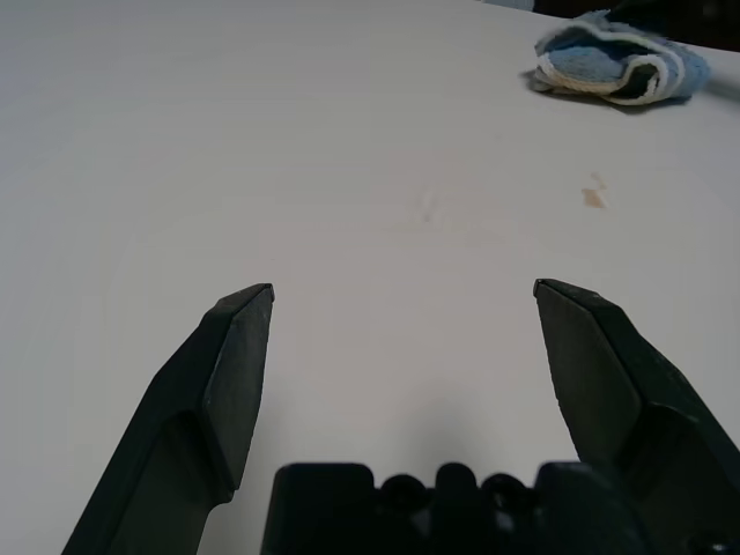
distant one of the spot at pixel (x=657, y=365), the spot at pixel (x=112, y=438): the spot at pixel (x=112, y=438)
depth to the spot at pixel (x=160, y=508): 7.1 centimetres
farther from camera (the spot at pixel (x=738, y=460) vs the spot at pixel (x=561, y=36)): the spot at pixel (x=561, y=36)
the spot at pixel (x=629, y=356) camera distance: 8.4 centimetres
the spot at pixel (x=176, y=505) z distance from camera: 7.6 centimetres
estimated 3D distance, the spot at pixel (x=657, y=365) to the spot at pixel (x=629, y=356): 0.5 centimetres
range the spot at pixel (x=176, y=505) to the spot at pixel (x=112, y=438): 12.7 centimetres
